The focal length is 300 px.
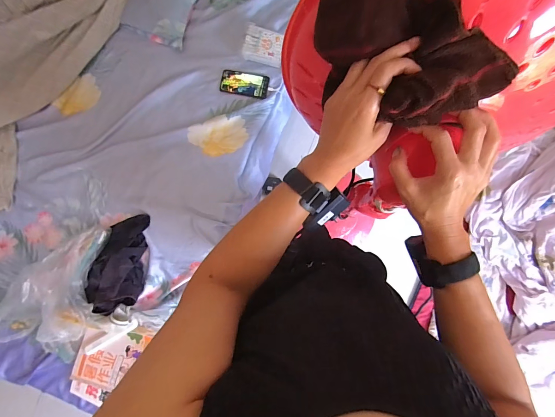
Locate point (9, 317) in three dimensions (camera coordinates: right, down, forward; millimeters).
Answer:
(-899, 366, 1005)

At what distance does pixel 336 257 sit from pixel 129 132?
959 mm

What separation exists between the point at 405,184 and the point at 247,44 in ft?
2.94

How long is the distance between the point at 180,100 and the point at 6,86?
0.58 m

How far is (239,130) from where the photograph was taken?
1.04m

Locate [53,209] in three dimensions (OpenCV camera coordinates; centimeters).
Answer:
(-79.8, 0.4, 106.8)

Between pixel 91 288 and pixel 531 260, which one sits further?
pixel 531 260

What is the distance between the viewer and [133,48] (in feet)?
3.54

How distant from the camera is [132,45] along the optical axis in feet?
3.54

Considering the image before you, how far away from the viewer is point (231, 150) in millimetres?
1027

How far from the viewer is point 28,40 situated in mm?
994

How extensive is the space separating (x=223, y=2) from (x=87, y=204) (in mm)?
866

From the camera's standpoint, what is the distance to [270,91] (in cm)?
104.5

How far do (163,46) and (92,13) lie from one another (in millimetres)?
259

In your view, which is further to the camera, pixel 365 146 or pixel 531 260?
pixel 531 260

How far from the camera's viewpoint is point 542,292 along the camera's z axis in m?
1.28

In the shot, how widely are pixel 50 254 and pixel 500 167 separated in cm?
184.4

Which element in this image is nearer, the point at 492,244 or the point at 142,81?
the point at 142,81

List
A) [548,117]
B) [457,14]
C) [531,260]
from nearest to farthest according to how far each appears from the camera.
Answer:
[457,14]
[548,117]
[531,260]

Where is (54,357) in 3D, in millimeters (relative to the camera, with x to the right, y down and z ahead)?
(-799, 531, 1074)

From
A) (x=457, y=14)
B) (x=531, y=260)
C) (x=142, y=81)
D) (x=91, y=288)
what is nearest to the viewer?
(x=457, y=14)

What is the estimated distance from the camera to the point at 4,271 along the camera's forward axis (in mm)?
1092

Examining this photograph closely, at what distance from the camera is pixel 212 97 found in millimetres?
1075
